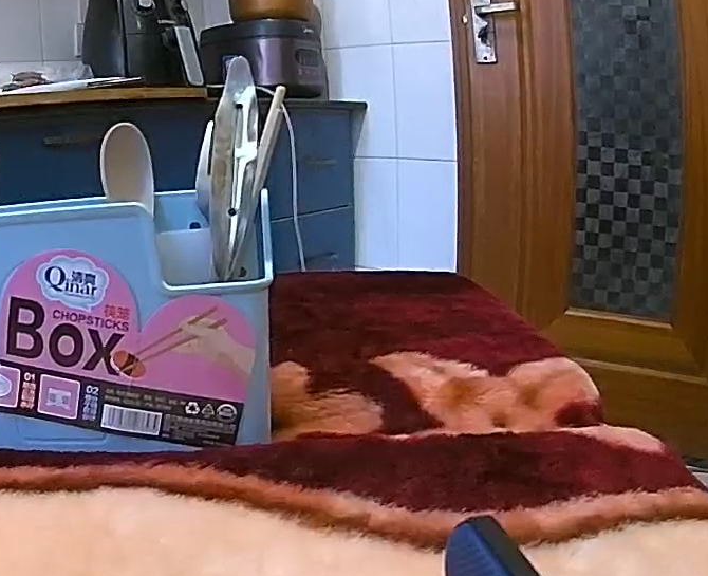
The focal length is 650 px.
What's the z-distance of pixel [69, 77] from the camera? Roughly 129 centimetres.
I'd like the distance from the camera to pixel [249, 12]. Looks like 150 centimetres.
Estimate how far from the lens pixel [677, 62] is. Roughly 123 centimetres.
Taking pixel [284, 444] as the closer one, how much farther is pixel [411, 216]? by 140 centimetres
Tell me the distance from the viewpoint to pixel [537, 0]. The camera is 130 centimetres from pixel [537, 0].
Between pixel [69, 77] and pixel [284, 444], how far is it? Somewhere around 130 centimetres.
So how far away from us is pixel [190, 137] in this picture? I'd estimate 116 centimetres.
